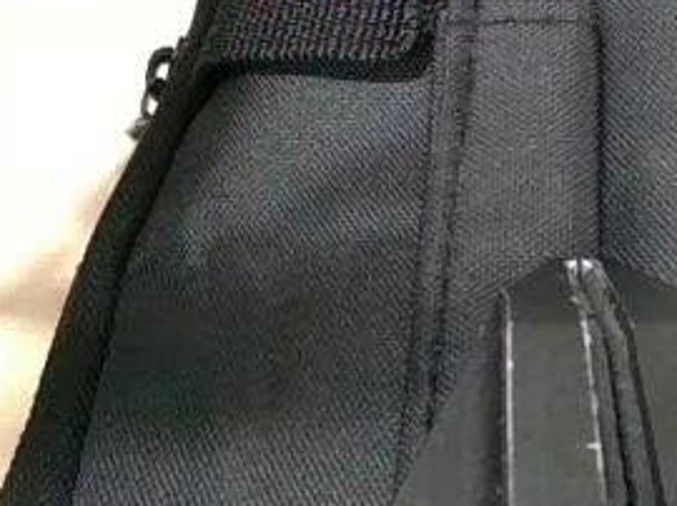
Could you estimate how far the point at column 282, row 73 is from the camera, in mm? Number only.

130

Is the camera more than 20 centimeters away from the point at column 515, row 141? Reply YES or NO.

NO

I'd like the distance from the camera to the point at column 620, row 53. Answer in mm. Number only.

115

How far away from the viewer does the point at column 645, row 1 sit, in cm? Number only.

11.9

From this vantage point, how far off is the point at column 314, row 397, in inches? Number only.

4.1

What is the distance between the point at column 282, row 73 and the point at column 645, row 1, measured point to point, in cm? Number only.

4.8

